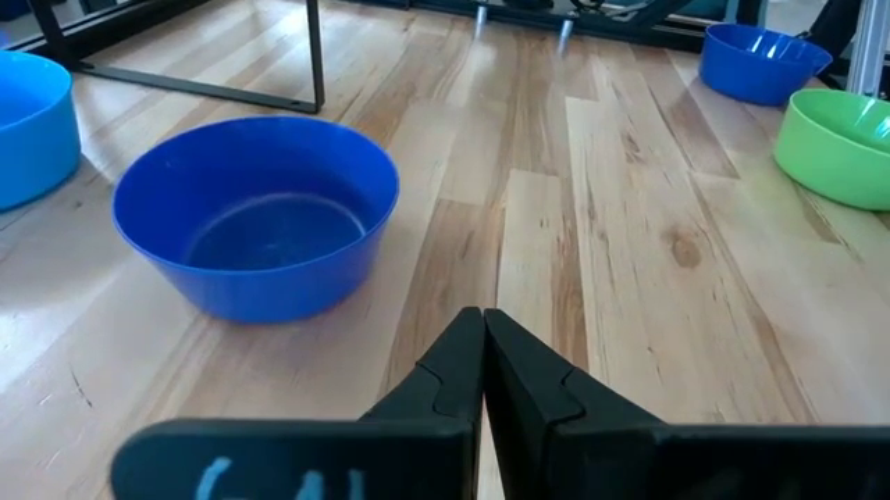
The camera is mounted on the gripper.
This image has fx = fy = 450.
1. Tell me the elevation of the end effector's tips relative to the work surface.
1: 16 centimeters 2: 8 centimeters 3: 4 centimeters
2
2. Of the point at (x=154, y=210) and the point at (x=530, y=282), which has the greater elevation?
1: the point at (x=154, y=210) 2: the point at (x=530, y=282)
1
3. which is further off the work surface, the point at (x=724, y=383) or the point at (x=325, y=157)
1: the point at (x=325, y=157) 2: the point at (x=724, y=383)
1
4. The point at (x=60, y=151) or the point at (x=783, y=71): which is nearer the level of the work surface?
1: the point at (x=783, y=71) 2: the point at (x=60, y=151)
2
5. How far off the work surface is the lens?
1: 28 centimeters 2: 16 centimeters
2
